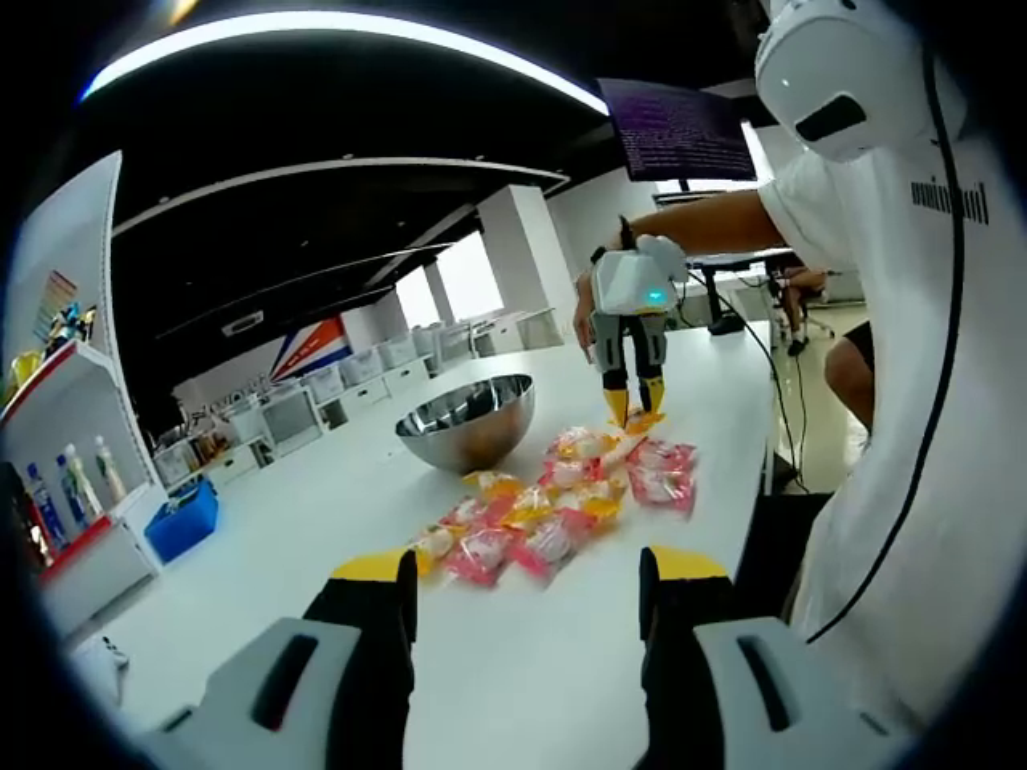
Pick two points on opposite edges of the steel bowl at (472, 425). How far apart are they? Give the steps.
True size ~ 15.6 cm
Edges: (412, 448), (534, 408)
Size in the image = sqrt((534 - 412)**2 + (448 - 408)**2) = 128 px
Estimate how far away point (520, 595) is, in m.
0.218
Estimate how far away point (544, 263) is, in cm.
429.4
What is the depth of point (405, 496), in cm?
43.0
